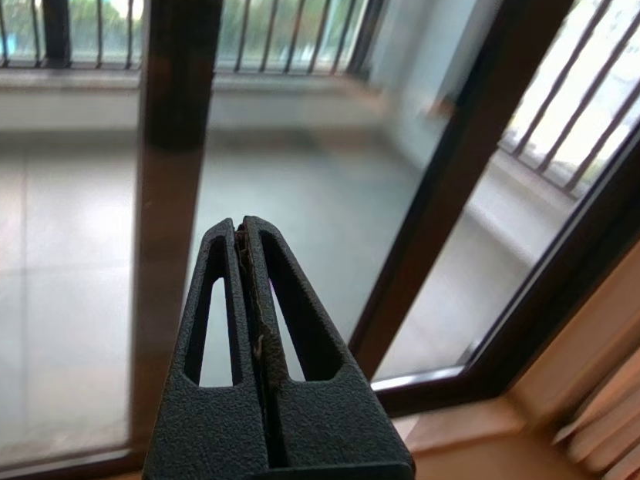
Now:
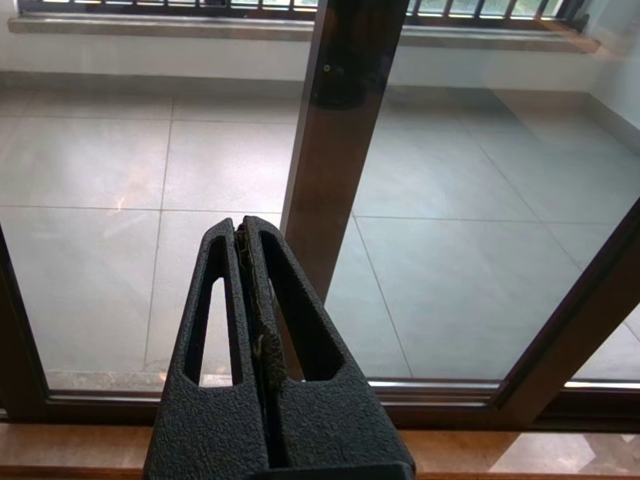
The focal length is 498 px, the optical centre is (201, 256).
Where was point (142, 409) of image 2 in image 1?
out of view
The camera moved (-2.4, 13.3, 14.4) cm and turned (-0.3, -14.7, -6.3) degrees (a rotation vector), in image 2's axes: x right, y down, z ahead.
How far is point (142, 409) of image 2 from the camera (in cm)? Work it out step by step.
Same point in image 1: out of view, so can't triangulate
Estimated depth: about 89.7 cm
